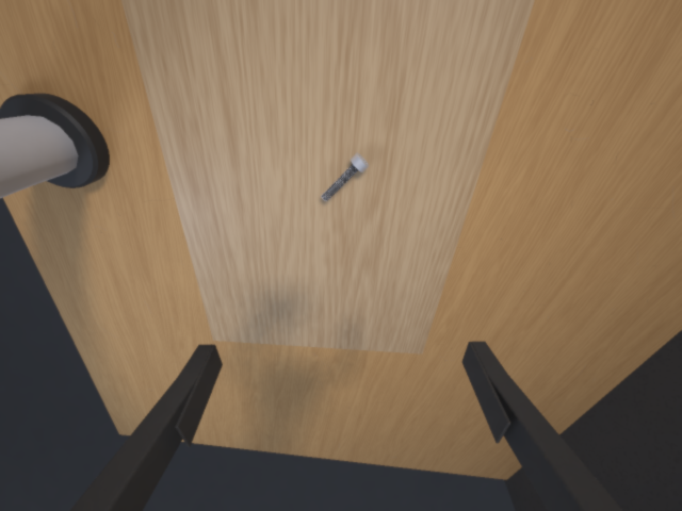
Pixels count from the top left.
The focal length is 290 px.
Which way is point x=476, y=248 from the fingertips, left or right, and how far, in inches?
right 6.7 in
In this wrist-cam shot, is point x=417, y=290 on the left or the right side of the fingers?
right
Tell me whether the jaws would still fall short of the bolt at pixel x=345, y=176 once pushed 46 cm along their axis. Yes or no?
no
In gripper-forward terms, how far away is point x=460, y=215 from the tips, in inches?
8.7 in
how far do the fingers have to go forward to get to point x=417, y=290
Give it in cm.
22.2 cm
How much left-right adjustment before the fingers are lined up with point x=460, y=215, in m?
right 0.140 m
